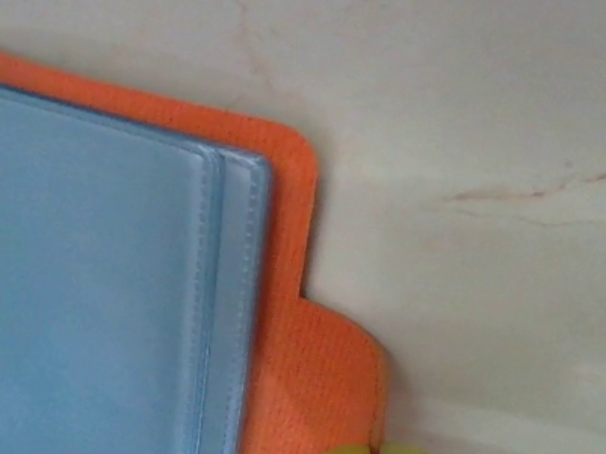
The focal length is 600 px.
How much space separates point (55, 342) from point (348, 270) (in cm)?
5.8

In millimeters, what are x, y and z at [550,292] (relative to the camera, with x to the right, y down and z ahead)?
(40, 11, 92)

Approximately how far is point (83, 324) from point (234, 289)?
0.032m

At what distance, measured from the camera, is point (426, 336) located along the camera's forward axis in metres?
0.102

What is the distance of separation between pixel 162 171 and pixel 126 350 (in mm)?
35

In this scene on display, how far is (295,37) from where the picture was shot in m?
0.095

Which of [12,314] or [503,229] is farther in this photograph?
[12,314]

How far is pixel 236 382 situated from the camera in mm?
106

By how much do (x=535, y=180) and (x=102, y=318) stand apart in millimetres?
79

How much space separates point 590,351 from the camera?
9.2 centimetres

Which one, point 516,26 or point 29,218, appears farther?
point 29,218

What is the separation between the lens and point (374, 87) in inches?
3.65

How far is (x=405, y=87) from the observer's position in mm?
91

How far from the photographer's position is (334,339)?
0.103 m

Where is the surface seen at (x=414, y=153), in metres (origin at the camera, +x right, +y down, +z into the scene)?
(0.018, -0.012, 0.093)

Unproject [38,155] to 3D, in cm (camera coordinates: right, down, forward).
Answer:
(-4.4, -1.2, 10.6)

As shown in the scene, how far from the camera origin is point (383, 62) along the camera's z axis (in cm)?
9.1

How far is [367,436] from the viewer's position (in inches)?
4.08

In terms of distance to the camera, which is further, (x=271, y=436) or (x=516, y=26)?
(x=271, y=436)

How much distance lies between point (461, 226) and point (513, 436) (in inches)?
1.58

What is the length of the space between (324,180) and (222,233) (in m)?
0.019
